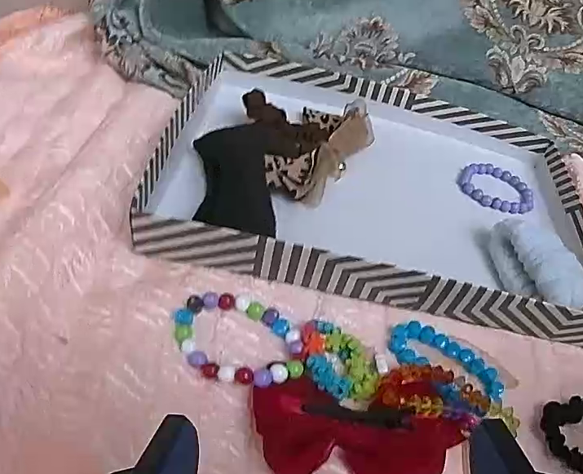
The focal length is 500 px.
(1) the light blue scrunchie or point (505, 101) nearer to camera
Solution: The light blue scrunchie
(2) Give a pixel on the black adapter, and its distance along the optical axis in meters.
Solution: I can't find the black adapter in this picture.
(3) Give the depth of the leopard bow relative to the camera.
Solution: Around 0.372 m
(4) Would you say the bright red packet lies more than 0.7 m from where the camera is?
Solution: I can't tell, because I don't see any bright red packet.
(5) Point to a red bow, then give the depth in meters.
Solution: (355, 446), 0.223 m
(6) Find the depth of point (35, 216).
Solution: Around 0.276 m
